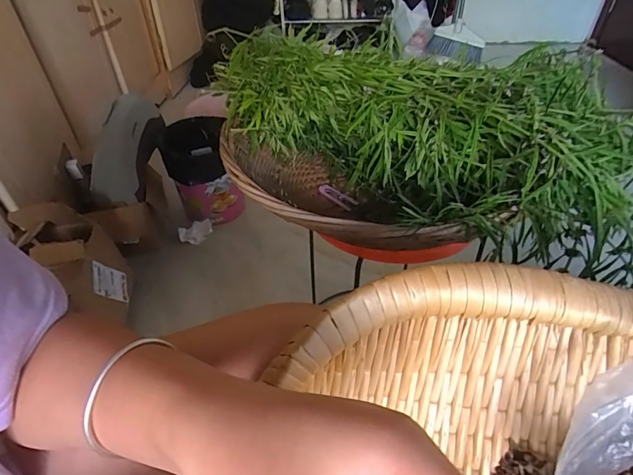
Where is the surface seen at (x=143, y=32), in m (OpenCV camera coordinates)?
(-0.725, -0.857, 1.685)

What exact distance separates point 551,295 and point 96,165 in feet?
3.778

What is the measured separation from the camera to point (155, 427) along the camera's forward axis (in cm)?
16.6

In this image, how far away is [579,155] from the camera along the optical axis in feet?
1.474

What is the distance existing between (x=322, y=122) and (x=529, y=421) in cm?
48.0

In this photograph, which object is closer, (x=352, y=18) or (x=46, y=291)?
(x=46, y=291)

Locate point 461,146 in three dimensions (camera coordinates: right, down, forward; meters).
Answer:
(0.190, -0.119, 0.528)

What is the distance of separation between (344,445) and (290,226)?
41.97 inches

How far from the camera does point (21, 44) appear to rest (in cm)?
102.8

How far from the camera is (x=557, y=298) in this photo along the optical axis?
261 millimetres

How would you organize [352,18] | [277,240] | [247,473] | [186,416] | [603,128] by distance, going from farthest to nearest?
[352,18] → [277,240] → [603,128] → [186,416] → [247,473]

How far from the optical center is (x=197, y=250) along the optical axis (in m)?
1.234

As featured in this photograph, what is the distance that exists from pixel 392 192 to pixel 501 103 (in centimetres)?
17.5

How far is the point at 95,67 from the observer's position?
1380 millimetres

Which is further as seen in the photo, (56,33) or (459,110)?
(56,33)

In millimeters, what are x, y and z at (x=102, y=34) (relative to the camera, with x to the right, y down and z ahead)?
(-761, -723, 1432)

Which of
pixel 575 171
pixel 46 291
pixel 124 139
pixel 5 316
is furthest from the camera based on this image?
pixel 124 139

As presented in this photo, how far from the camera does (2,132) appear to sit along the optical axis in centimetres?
93.0

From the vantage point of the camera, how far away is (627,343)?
276 mm

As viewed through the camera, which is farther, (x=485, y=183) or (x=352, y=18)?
(x=352, y=18)

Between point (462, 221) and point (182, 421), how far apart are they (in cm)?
34.4

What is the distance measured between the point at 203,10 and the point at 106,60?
109.7 centimetres

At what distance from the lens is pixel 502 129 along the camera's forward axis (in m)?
0.485
